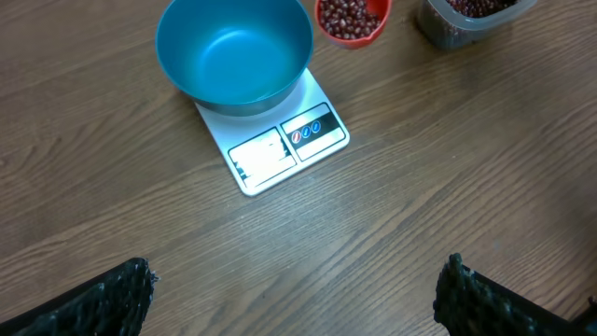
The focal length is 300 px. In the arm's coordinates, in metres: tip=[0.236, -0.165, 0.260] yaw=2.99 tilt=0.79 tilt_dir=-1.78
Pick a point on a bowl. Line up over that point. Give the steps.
Bowl: at (366, 41)
Spot straight below the gripper: (284, 273)
Offset right in the image ≈ 0.065 m
Offset up in the image ≈ 0.193 m
Image right, in the arm's axes = (cos(yaw), sin(yaw)) = (cos(2.99), sin(2.99)) = (-0.989, 0.151)
Image up, in the arm's axes = (-sin(yaw), cos(yaw)) = (-0.151, -0.989)
Move = offset right × image right + offset up × image up = 0.065 × (-0.989, 0.151) + 0.193 × (-0.151, -0.989) = (-0.093, -0.181) m
Goal = tip + move = (0.236, -0.165) + (-0.093, -0.181) = (0.143, -0.346) m
Distance to move = √((-0.093)² + (-0.181)²) = 0.203 m
Lined up already (within 0.02 m)? 0.203 ≥ 0.02, so no
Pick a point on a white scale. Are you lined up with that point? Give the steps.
White scale: at (272, 143)
Spot straight below the gripper: (284, 273)
Offset right in the image ≈ -0.018 m
Offset up in the image ≈ 0.152 m
Image right, in the arm's axes = (cos(yaw), sin(yaw)) = (cos(2.99), sin(2.99)) = (-0.989, 0.151)
Image up, in the arm's axes = (-sin(yaw), cos(yaw)) = (-0.151, -0.989)
Move = offset right × image right + offset up × image up = -0.018 × (-0.989, 0.151) + 0.152 × (-0.151, -0.989) = (-0.005, -0.153) m
Goal = tip + move = (0.236, -0.165) + (-0.005, -0.153) = (0.231, -0.318) m
Distance to move = √((-0.005)² + (-0.153)²) = 0.153 m
Lined up (within 0.02 m)? 0.153 ≥ 0.02, so no
